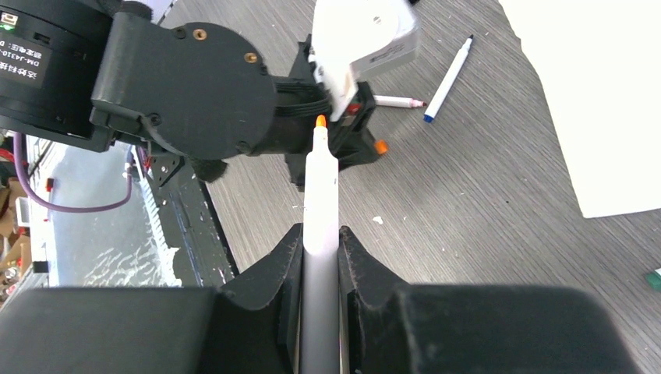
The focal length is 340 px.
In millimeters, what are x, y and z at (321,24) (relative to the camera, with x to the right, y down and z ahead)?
(-3, -94, 190)

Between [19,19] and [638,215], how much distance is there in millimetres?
369

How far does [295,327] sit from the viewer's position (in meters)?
0.089

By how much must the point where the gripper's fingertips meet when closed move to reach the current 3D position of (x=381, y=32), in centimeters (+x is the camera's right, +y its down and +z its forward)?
(3.2, -10.1, 2.5)

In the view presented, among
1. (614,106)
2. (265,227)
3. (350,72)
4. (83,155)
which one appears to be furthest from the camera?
(83,155)

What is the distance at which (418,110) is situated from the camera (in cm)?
32.6

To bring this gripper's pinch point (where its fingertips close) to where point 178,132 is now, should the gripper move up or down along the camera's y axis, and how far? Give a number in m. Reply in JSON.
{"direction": "up", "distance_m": 0.044}

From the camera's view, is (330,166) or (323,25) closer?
(330,166)

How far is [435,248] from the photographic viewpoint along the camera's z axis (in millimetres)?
297

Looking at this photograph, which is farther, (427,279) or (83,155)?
(83,155)

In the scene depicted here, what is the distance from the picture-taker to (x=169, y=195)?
1.737 feet

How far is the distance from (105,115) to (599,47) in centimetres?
31.1

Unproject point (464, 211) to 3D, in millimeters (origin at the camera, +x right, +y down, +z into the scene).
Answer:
(118, 17, 289)

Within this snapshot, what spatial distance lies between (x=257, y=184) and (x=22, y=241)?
3.085 m

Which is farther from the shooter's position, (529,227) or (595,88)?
(529,227)

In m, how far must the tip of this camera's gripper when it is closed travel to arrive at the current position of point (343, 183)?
0.213

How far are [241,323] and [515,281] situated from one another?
0.892 ft

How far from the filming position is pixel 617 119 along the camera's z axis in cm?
21.8

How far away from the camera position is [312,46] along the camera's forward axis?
0.223 meters

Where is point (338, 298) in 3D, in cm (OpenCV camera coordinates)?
(0.4, 3.3, 10.4)

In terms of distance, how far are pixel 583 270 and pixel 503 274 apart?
5.2 centimetres

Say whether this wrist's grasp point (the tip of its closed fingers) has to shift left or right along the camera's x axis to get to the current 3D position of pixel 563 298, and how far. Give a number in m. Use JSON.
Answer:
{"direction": "right", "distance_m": 0.027}

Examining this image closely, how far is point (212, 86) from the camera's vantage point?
0.147 meters

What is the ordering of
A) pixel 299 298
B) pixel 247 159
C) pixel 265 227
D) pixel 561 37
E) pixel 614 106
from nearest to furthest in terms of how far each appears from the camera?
pixel 299 298
pixel 614 106
pixel 561 37
pixel 265 227
pixel 247 159

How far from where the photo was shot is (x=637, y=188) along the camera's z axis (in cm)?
21.8

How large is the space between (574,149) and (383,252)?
0.572ft

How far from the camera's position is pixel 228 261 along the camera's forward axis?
436 millimetres
